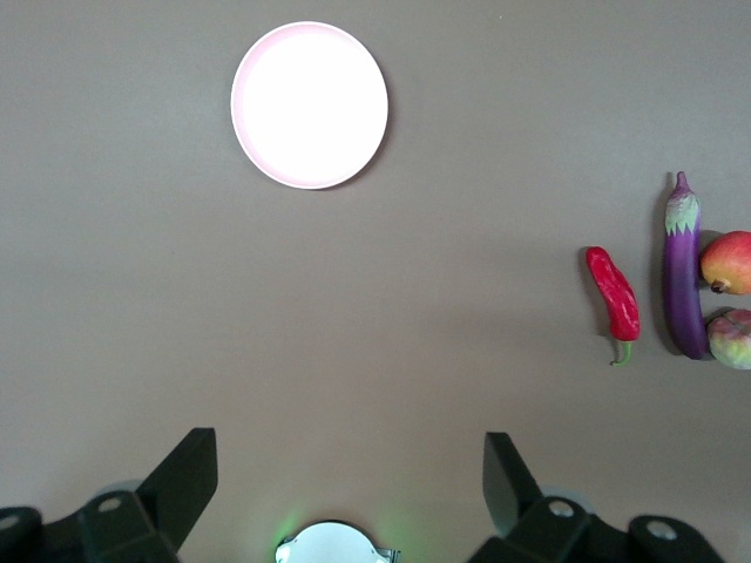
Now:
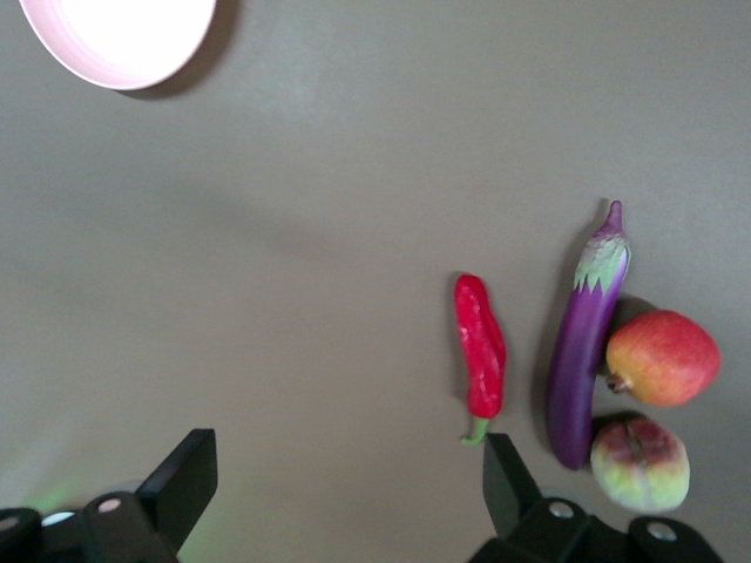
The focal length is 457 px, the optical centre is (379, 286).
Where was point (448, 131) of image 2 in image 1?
[557, 156]
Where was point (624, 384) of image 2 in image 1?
[725, 285]
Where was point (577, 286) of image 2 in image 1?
[671, 233]
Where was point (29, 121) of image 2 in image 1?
[245, 228]
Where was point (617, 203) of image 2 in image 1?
[681, 173]
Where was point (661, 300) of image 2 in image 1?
[723, 227]
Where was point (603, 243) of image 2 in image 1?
[682, 200]
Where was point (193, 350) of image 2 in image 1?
[398, 361]
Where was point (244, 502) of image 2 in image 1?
[457, 468]
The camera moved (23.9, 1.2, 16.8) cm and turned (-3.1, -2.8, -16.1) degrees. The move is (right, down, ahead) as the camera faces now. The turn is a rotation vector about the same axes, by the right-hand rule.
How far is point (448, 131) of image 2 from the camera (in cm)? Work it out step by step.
Match in image 1: (557, 156)
Lens distortion: small
With the camera's turn undone = (557, 156) rotated by (3.1, 2.8, 16.1) degrees = (620, 186)
Shift in x = 620 − 448 = 172 px
Pixels from centre = 620 − 379 = 241 px
Depth = (focal length × move right − pixels from centre × move ahead) ÷ shift = (457 × 23.9 − 241 × 16.8) ÷ 172 = (10922.3 − 4048.8) ÷ 172 = 6873.5 ÷ 172 = 40.0 cm
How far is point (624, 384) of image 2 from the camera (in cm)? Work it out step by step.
Match in image 1: (725, 285)
Lens distortion: small
With the camera's turn undone = (725, 285) rotated by (3.1, 2.8, 16.1) degrees = (749, 363)
Shift in x = 749 − 624 = 125 px
Pixels from centre = 749 − 379 = 370 px
Depth = (focal length × move right − pixels from centre × move ahead) ÷ shift = (457 × 23.9 − 370 × 16.8) ÷ 125 = (10922.3 − 6216) ÷ 125 = 4706.3 ÷ 125 = 37.7 cm
